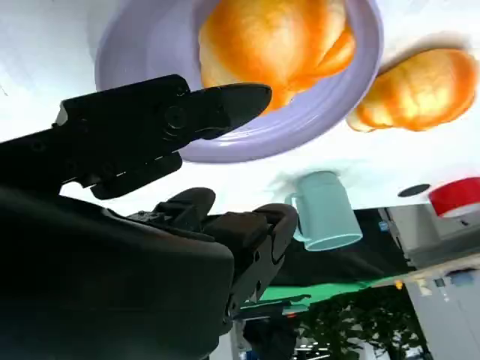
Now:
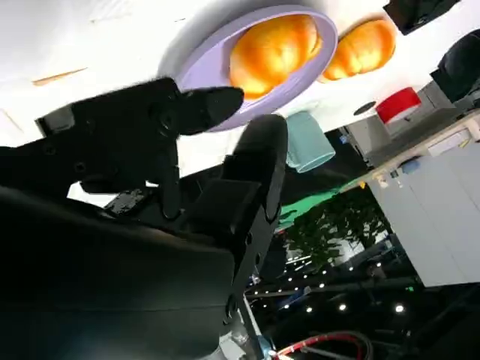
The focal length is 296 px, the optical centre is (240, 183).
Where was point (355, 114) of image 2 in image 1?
[400, 195]
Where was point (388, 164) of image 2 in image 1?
[434, 269]
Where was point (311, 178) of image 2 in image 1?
[334, 264]
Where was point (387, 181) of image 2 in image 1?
[429, 289]
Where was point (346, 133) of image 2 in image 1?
[387, 218]
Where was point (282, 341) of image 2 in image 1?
out of view
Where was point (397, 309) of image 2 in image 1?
out of view
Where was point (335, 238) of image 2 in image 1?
[357, 337]
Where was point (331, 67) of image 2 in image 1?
[371, 104]
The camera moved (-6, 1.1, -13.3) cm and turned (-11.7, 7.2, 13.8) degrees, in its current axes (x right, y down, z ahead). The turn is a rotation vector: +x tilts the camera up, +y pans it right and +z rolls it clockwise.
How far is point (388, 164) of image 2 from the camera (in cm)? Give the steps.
Match in image 1: (434, 269)
Lens distortion: small
Without the rotation = (434, 269) rotated by (11.7, -7.2, -13.8) degrees = (388, 164)
Parallax in x = 388 - 388 = 0 px, too small to triangulate
Depth by eye ≈ 183.5 cm
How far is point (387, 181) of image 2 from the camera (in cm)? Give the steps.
Match in image 1: (429, 289)
Lens distortion: small
Without the rotation = (429, 289) rotated by (11.7, -7.2, -13.8) degrees = (386, 182)
Parallax in x = 386 - 387 = -1 px, too small to triangulate
Depth by eye ≈ 243.6 cm
